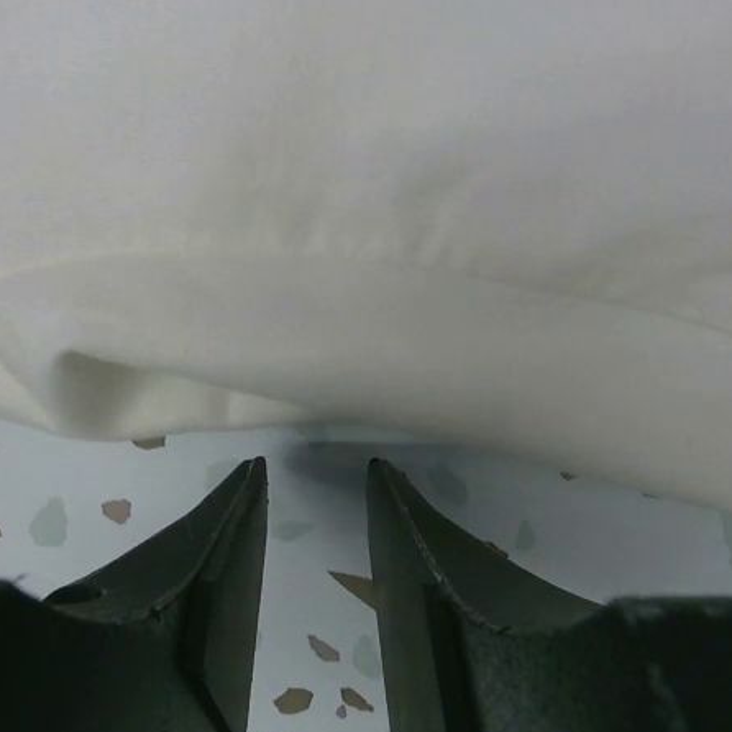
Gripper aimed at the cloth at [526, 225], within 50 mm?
Nope.
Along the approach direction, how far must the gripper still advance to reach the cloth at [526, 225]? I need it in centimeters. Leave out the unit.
2.3
